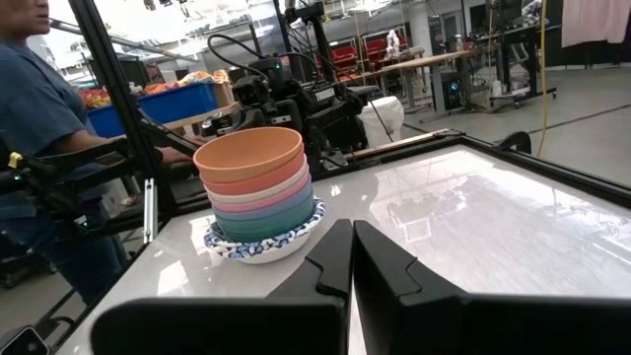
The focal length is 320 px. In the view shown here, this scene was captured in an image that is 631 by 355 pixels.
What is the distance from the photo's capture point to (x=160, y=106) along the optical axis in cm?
144.1

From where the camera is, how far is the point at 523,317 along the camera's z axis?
35mm

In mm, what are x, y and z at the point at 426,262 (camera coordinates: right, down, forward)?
(138, 106, 406)

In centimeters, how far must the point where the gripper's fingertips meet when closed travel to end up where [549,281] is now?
33.4

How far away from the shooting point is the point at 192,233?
655mm

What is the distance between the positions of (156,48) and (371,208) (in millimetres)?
4874

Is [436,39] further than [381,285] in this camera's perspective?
Yes

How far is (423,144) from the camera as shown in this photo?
2.770 feet

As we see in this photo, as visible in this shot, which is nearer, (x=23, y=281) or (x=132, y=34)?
(x=23, y=281)

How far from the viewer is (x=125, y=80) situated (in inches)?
25.11

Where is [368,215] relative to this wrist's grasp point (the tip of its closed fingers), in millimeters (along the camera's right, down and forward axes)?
(78, 44, 450)

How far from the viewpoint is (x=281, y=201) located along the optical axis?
1.435ft

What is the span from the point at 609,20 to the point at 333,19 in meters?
3.328

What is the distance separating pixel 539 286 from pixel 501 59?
491.0 centimetres

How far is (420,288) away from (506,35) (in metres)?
5.205

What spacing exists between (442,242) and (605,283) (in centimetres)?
17.1

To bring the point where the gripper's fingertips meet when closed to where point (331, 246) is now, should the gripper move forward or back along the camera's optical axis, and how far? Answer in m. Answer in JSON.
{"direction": "back", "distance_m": 0.025}

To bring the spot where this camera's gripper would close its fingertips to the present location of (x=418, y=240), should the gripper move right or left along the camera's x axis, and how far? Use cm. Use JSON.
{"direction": "right", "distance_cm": 13.4}

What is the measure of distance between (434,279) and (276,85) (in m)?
0.613

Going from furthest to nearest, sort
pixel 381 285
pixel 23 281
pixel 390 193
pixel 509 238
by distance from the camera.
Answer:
pixel 23 281
pixel 390 193
pixel 509 238
pixel 381 285

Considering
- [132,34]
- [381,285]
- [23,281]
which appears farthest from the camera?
[132,34]

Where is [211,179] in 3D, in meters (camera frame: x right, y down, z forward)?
(-0.137, 0.001, 0.416)

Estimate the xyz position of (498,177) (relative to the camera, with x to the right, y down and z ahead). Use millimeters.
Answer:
(332, -4, 586)

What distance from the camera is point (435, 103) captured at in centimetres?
464.8

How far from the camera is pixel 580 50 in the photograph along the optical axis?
453.5cm

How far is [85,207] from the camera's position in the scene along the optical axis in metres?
0.781

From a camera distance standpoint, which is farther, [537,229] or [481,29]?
[481,29]
